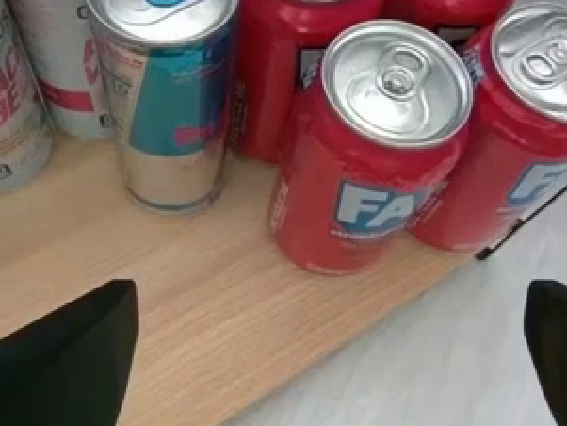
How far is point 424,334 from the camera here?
0.349 m

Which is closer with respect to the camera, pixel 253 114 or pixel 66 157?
pixel 253 114

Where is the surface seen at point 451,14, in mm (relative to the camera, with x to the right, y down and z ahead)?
(68, -81, 247)

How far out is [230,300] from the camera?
0.978 ft

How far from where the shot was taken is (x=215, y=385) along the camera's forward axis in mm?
281

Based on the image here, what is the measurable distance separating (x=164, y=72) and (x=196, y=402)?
0.495 feet

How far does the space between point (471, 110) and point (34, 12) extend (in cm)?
17.1

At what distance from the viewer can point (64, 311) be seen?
8.9 cm

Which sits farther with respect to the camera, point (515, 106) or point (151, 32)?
point (515, 106)

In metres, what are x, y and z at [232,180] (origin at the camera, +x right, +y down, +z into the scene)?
(-0.027, -0.018, 0.324)

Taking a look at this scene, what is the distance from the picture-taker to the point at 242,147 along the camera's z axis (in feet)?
1.026

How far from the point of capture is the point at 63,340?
0.256ft

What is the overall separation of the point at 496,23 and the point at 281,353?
172 mm

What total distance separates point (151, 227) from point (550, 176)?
0.185 metres

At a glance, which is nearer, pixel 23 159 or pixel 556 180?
pixel 556 180

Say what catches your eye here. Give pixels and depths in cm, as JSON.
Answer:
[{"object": "blue-and-silver can", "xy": [164, 68], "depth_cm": 20.3}]

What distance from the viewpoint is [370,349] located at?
13.39 inches

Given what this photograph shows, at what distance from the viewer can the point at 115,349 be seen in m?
0.095
